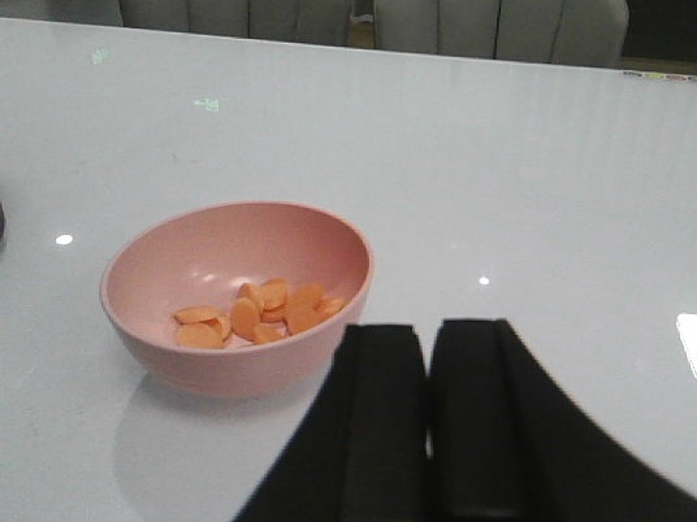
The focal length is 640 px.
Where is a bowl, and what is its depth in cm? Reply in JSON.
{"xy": [191, 259], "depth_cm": 37.5}
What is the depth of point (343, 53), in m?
0.881
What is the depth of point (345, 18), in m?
1.257
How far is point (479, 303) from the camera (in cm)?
40.7
